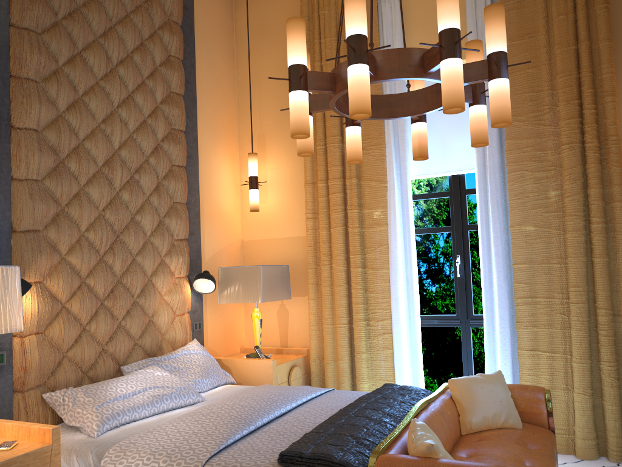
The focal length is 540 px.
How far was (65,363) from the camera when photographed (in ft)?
10.5

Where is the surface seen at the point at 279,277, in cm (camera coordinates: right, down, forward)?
(-27, 27, 451)

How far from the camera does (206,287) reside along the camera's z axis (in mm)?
4396

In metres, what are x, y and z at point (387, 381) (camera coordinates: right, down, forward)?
(0.62, 1.10, 4.35)

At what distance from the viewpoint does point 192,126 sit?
450cm

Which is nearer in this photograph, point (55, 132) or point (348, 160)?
point (348, 160)

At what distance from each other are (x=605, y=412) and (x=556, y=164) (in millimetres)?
1735

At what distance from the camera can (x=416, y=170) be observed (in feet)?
15.3

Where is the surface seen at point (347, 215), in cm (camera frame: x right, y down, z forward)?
(31, -25, 455)

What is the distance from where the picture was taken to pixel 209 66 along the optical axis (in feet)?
16.0

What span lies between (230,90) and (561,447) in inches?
161

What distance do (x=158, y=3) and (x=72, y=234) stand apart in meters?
2.00

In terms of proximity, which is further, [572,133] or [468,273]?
[468,273]

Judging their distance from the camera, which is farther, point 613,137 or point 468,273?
point 468,273

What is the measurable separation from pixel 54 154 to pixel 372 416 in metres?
2.37

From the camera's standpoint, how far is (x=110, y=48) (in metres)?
3.68

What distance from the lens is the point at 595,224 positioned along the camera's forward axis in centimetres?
367

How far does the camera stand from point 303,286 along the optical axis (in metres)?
4.86

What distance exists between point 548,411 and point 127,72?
3534 mm

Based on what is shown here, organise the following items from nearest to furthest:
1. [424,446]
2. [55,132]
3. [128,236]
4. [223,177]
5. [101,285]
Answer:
[424,446] → [55,132] → [101,285] → [128,236] → [223,177]

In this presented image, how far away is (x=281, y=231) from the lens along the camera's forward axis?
16.3 ft

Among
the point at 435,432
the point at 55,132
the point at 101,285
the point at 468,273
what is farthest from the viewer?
the point at 468,273

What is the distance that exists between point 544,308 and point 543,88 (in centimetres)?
159
